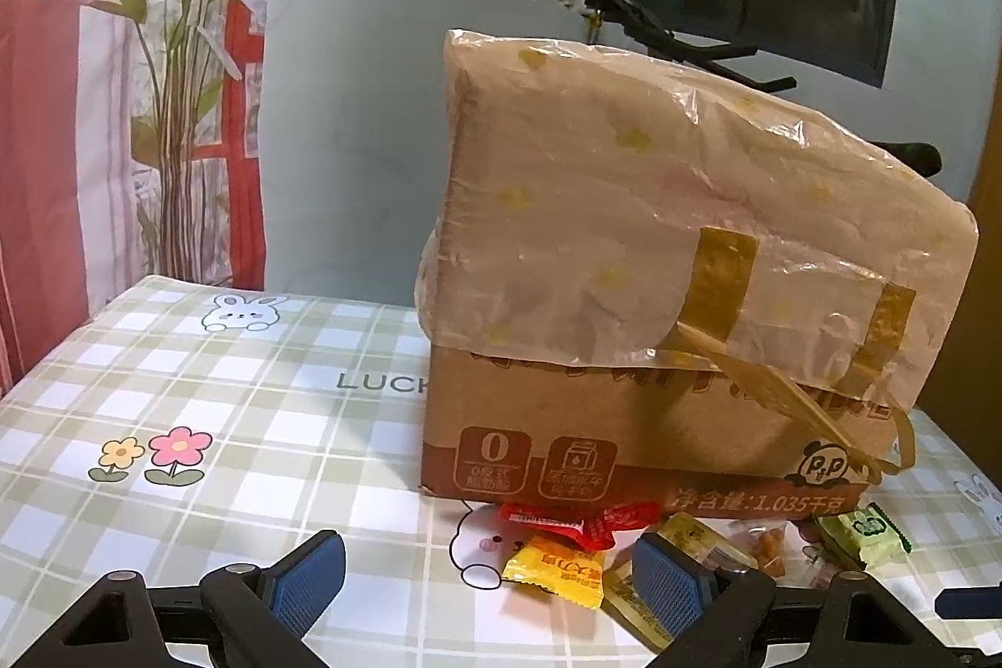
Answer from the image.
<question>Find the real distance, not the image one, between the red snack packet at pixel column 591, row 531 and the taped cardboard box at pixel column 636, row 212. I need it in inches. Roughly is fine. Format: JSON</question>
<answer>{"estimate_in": 6}</answer>
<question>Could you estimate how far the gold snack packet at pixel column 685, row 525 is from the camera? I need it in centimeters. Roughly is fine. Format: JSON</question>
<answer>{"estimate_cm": 29}</answer>
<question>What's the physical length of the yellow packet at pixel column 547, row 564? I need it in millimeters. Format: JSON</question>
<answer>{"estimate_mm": 42}</answer>
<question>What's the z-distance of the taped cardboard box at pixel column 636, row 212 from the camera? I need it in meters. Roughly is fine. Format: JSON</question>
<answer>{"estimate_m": 0.20}</answer>
